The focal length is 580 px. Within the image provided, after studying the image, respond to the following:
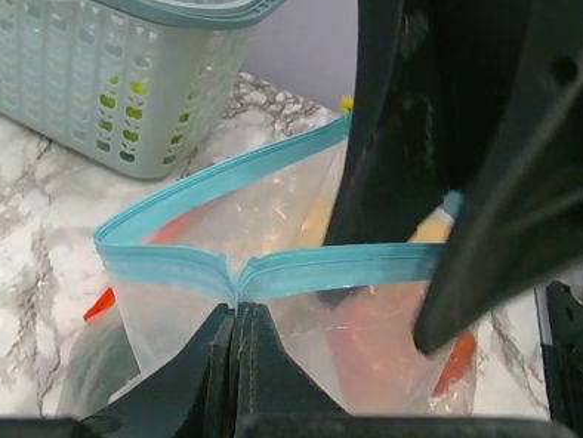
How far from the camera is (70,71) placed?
0.433m

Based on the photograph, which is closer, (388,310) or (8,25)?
(388,310)

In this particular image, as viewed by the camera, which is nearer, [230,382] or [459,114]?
[230,382]

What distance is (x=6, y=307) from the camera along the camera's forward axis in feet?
1.208

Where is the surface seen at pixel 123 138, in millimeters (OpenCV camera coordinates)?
(-135, -64, 463)

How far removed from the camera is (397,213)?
0.202m

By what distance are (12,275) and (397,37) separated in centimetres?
31.6

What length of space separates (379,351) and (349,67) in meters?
0.576

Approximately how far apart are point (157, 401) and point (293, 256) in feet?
0.252

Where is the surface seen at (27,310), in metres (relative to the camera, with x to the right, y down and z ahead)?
(-0.175, 0.060, 0.373)

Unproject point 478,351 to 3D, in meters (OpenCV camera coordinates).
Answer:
(0.159, 0.113, 0.495)

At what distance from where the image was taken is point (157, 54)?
0.402 m

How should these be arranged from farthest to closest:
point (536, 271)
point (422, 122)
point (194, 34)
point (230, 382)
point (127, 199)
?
point (127, 199) > point (194, 34) > point (422, 122) > point (536, 271) > point (230, 382)

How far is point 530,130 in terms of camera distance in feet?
0.503

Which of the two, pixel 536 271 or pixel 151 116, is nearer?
pixel 536 271

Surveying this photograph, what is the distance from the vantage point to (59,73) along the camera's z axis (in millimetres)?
437

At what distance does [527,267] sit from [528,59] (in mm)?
60

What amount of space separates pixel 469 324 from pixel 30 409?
0.271 m

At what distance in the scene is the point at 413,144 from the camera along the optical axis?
200 millimetres

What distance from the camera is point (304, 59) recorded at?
723 millimetres

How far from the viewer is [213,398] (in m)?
0.085

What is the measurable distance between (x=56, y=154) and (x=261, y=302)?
39.5 cm

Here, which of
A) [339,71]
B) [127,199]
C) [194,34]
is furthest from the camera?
[339,71]
